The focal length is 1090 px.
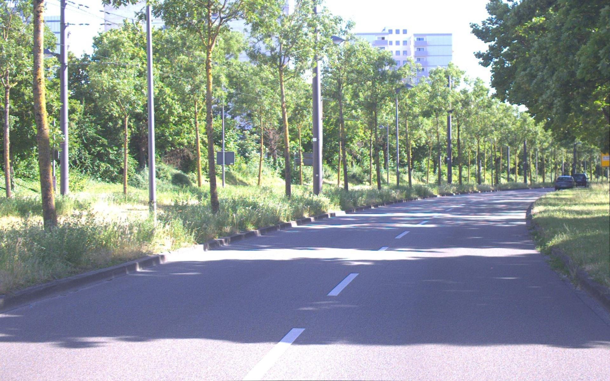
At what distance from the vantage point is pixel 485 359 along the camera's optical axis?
30.2 feet

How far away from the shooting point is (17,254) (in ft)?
43.1

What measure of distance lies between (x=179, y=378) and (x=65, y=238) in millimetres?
6634

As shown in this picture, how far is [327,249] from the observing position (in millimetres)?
21211

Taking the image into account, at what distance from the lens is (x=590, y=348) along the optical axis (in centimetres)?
981

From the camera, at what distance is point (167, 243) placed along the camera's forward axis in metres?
18.9

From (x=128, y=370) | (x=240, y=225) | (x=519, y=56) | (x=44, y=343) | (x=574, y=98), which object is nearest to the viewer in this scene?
(x=128, y=370)

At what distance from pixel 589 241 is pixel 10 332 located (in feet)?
42.7

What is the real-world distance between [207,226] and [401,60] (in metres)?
34.6

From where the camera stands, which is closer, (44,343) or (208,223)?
(44,343)

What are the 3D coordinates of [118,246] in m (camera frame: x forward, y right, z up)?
(16.79, -2.84, -0.92)

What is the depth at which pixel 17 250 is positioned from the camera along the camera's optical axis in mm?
13153

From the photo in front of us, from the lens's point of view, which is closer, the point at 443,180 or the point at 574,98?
the point at 574,98

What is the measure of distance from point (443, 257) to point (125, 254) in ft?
20.5

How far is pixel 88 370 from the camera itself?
27.7 ft

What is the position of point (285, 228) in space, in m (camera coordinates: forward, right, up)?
(27.81, -0.45, -1.06)

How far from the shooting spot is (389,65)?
150 ft

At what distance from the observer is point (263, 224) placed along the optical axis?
25.9 m

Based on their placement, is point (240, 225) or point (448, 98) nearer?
point (240, 225)

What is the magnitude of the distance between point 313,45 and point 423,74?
3070 cm

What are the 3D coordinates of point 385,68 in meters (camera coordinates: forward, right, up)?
(45.54, 3.44, 4.91)

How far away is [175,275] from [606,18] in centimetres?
723

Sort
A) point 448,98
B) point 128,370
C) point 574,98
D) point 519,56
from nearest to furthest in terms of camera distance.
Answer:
point 128,370
point 574,98
point 519,56
point 448,98
